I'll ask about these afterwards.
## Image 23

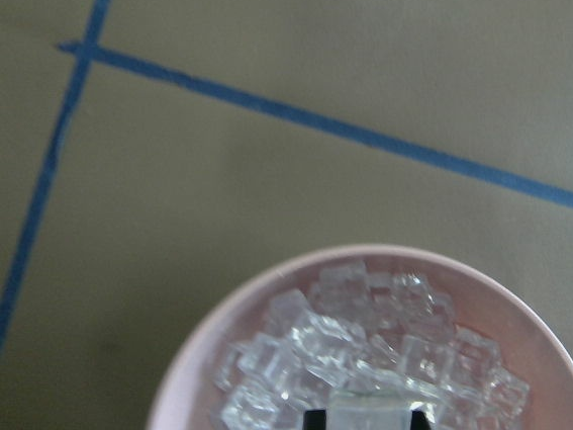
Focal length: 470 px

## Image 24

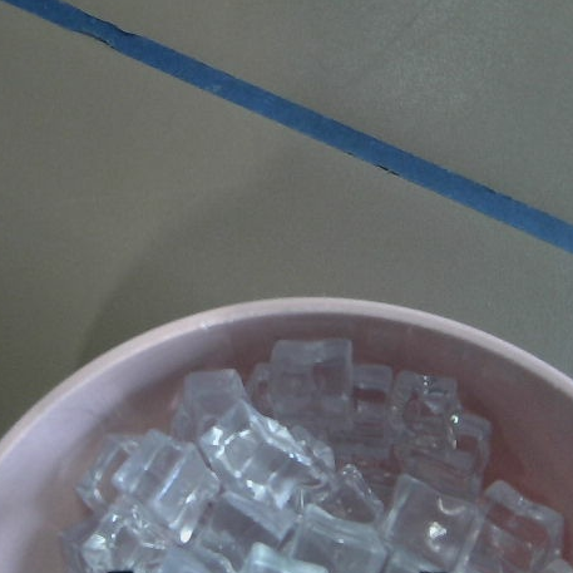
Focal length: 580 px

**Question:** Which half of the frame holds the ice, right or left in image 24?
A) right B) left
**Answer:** B

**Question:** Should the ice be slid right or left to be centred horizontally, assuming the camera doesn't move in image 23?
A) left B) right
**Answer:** A

